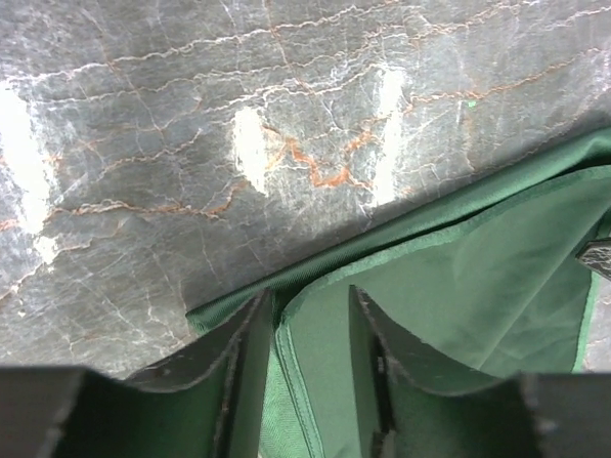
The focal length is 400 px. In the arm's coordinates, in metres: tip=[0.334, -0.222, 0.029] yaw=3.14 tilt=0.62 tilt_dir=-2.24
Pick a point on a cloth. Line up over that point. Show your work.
Cloth: pixel (475, 271)
Spot straight below the gripper: (295, 281)
Gap right in the image ≈ 0.101 m
Gap up in the image ≈ -0.018 m, ignoring height (the point only appears above the landing spot because of the viewpoint)
Image right, in the arm's axes = (cos(yaw), sin(yaw)) = (cos(3.14), sin(3.14)) = (-1.000, 0.002)
Image up, in the arm's axes = (-sin(yaw), cos(yaw)) = (-0.002, -1.000)
Move = gap right × image right + gap up × image up = 0.101 × (-1.000, 0.002) + (-0.018) × (-0.002, -1.000) = (-0.101, 0.018) m
Target = tip + move = (0.334, -0.222) + (-0.101, 0.018) = (0.233, -0.204) m
Length of the move = √((-0.101)² + 0.018²) = 0.103 m
Lined up before the move (within 0.02 m)? 0.103 ≥ 0.02, so no
